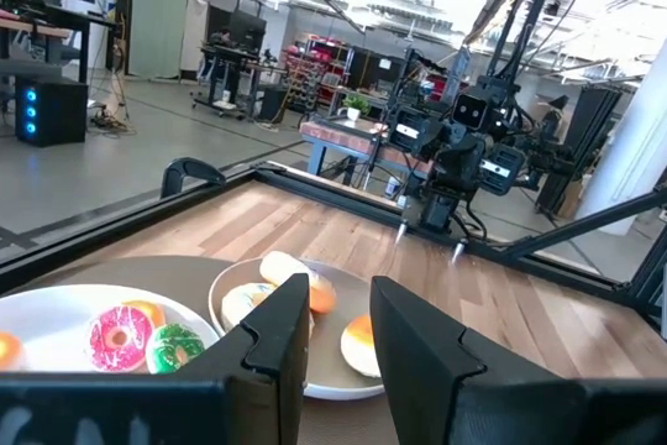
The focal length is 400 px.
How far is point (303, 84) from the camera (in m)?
5.690
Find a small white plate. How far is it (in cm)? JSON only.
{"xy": [43, 314], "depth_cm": 30.8}
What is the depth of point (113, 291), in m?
0.339
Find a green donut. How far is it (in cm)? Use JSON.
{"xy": [176, 345], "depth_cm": 27.5}
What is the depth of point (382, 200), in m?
0.882
